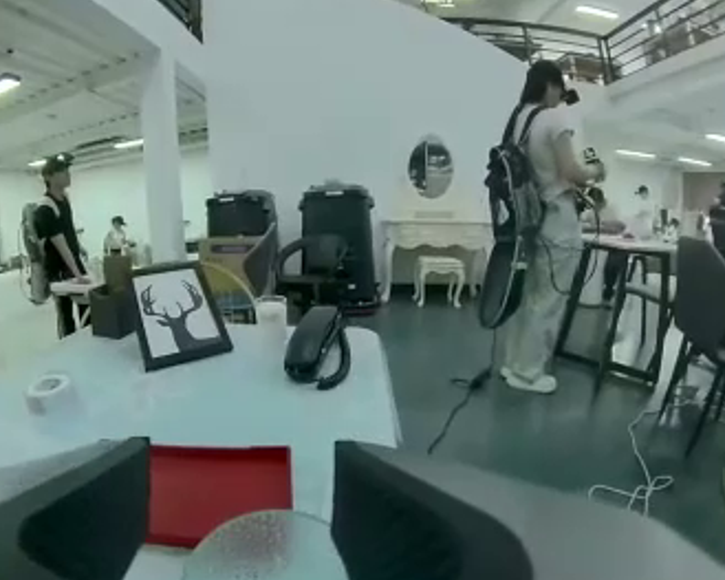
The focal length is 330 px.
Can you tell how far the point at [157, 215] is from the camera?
~2.34 m
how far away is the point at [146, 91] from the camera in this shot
~2.13 m
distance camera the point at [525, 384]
~1.72 m
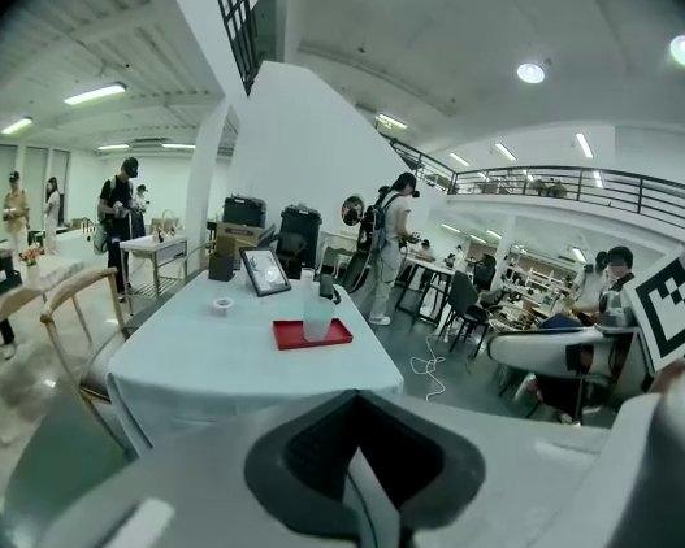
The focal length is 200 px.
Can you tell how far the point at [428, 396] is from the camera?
~1.13 m
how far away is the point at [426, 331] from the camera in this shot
~2.11 m
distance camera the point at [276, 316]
~0.55 m
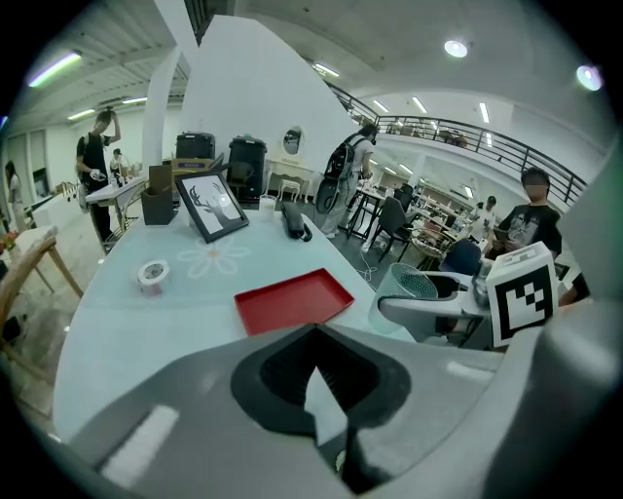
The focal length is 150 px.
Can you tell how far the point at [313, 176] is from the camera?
~2.94 m
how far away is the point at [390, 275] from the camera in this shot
~0.18 m
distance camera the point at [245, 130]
~2.01 m
